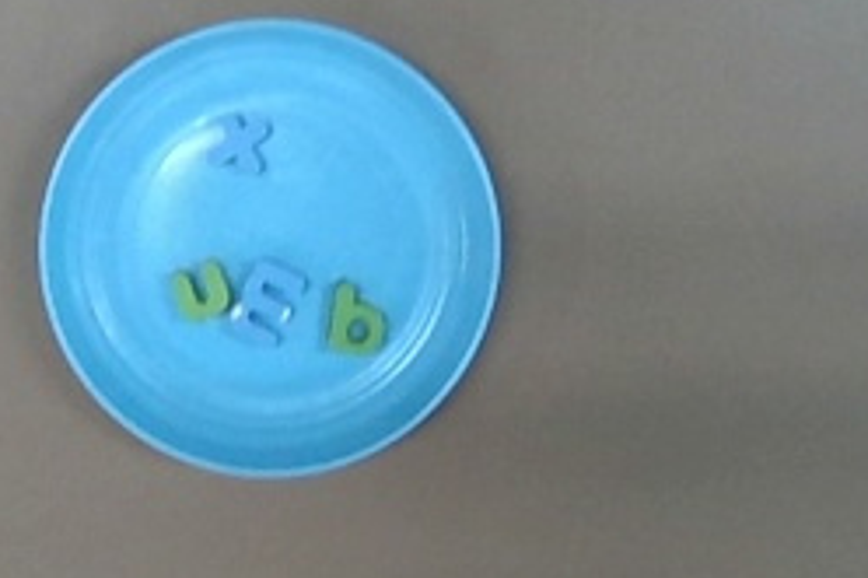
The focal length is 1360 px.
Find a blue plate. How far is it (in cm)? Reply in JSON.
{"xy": [358, 106], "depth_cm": 59.8}
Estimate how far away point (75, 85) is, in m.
0.606
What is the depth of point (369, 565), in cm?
63.1
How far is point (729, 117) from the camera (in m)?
0.606
